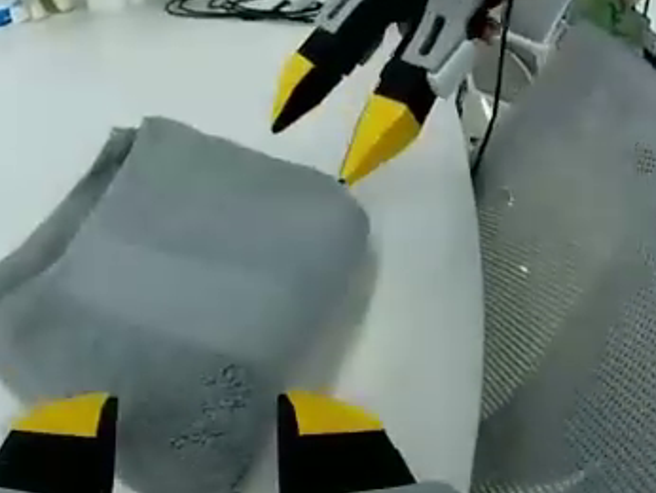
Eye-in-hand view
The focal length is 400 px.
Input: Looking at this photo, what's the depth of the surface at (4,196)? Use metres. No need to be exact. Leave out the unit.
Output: 0.24
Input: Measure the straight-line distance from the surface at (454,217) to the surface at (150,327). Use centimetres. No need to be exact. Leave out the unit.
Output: 22
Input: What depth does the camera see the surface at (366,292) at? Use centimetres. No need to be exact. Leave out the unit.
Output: 24
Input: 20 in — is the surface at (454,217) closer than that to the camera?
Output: yes
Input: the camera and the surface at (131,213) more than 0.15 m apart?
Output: yes
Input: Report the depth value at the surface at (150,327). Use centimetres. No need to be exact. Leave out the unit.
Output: 16
